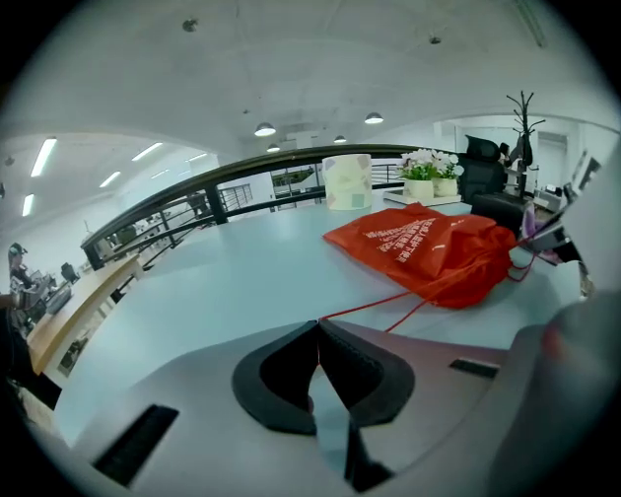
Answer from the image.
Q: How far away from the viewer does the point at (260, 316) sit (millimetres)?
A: 162mm
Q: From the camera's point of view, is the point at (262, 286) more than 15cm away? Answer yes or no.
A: yes
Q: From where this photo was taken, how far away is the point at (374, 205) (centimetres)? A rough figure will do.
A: 51cm
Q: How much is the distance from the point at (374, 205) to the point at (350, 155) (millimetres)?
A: 202mm
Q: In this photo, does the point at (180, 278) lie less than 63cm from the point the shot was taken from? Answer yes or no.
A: yes
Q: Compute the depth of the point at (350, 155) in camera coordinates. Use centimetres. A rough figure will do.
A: 41cm
